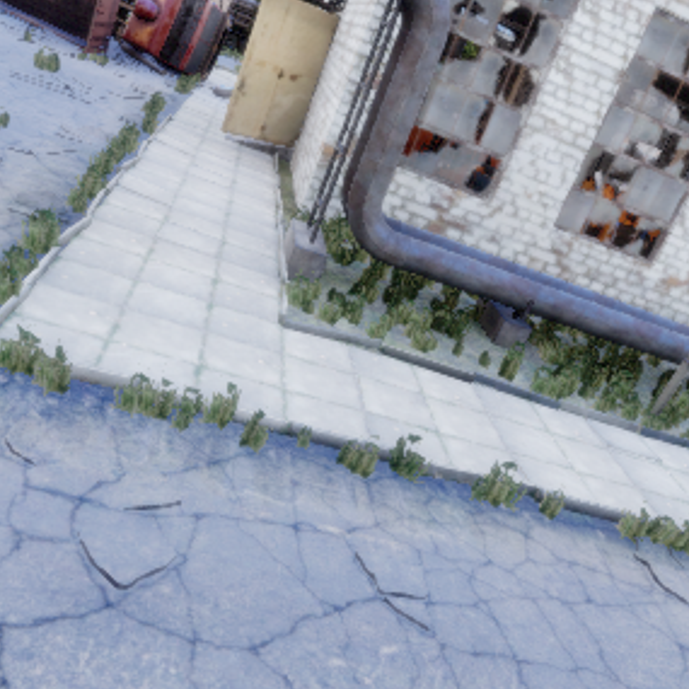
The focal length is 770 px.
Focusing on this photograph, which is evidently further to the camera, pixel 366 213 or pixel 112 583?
pixel 366 213

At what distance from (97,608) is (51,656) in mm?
485

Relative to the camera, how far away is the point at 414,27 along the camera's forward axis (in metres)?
11.7

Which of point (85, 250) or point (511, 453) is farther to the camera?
point (85, 250)

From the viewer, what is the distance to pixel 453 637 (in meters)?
6.17

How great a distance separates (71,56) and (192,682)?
79.7 feet

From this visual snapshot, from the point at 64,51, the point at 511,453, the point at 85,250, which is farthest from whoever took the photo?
the point at 64,51

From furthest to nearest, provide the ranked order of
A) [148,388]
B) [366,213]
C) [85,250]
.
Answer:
[366,213] → [85,250] → [148,388]

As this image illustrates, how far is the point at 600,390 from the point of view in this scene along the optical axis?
13.7 metres

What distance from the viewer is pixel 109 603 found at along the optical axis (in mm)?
5316

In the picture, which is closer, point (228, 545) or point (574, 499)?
point (228, 545)

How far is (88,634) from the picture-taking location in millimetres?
5028

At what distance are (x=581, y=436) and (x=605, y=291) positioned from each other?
8.21 m

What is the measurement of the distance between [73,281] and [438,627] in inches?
244

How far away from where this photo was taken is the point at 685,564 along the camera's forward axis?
28.5ft

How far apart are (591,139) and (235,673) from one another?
49.1ft

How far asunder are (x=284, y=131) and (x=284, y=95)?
3.51 feet

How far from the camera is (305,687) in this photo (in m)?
5.21

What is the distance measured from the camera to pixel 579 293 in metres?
14.7

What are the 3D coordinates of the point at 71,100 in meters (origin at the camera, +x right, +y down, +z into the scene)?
(-6.56, -5.96, 19.40)

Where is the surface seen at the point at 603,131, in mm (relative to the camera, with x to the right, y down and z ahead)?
(11974, -9764, 34425)

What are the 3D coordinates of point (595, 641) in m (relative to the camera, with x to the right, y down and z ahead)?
(2.26, 2.65, 6.76)

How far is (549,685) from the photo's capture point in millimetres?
6037
